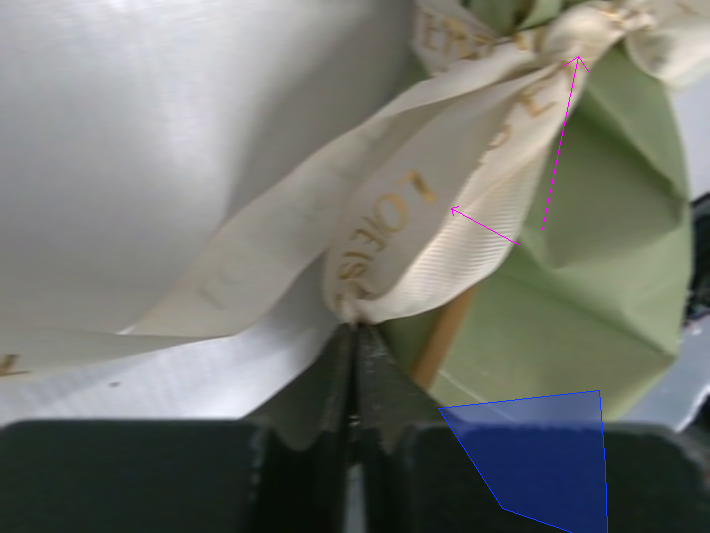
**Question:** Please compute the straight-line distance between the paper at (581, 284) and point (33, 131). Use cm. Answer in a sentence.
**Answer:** A string stretched from the paper at (581, 284) to point (33, 131) would measure 15.8 centimetres.

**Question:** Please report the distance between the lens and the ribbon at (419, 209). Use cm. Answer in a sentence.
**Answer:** The picture puts the ribbon at (419, 209) at a depth of 11.9 centimetres.

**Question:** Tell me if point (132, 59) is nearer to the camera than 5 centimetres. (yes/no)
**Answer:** no

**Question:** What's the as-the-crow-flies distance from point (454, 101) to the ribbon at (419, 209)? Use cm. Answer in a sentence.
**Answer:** Point (454, 101) and the ribbon at (419, 209) are 2.8 centimetres apart.

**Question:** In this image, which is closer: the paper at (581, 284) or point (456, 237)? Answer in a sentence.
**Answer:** Between the paper at (581, 284) and point (456, 237), the lens is nearest to point (456, 237).

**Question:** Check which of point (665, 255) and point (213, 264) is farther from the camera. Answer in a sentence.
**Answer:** Comparing point (213, 264) and point (665, 255), the more distant object is point (665, 255).

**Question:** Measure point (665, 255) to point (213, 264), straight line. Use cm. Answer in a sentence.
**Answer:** The real-world distance between point (665, 255) and point (213, 264) is approximately 14.1 centimetres.

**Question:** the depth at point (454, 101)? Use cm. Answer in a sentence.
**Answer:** In this image, the depth of point (454, 101) is roughly 11.9 centimetres.

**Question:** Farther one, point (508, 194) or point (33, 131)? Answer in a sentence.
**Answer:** Of point (508, 194) and point (33, 131), the one sitting further away is point (508, 194).

